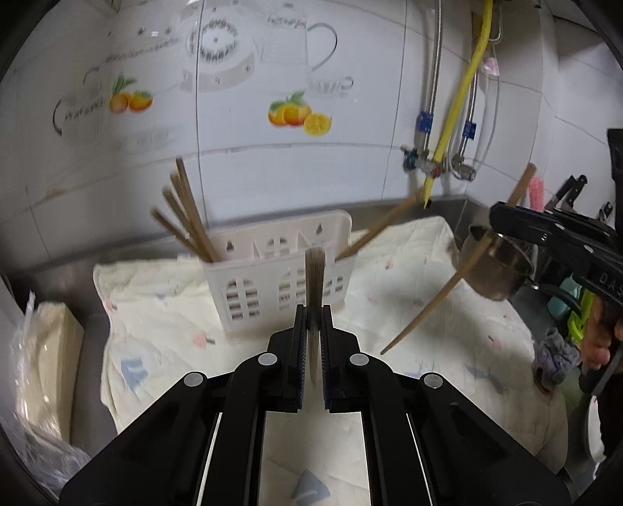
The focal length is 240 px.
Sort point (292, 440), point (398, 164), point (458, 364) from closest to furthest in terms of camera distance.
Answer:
point (292, 440)
point (458, 364)
point (398, 164)

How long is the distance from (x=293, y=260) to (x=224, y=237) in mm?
91

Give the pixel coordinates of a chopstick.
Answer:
[314, 280]

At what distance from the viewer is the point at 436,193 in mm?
524

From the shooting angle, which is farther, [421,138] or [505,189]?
[505,189]

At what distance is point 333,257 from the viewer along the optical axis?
0.932ft

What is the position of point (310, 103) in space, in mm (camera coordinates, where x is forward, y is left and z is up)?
(301, 4, 216)

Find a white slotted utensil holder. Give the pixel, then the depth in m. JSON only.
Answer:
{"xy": [272, 280], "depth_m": 0.263}

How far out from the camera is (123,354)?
233mm

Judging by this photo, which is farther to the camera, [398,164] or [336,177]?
[398,164]

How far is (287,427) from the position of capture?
21.6 cm

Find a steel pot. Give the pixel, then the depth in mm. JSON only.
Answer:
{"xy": [494, 268], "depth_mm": 359}

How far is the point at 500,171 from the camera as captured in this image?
0.452m

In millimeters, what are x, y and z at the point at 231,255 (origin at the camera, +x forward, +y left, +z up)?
(287, 103, -5)

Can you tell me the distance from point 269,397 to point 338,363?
2.7 centimetres

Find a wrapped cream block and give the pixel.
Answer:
[42, 350]

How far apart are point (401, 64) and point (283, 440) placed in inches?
22.67

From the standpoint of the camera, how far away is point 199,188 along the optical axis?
0.309 m

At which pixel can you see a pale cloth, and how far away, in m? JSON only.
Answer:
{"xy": [441, 344], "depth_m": 0.316}

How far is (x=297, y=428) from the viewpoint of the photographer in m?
0.216

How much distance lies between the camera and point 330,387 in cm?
6.7

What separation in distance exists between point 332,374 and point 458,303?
42.0cm
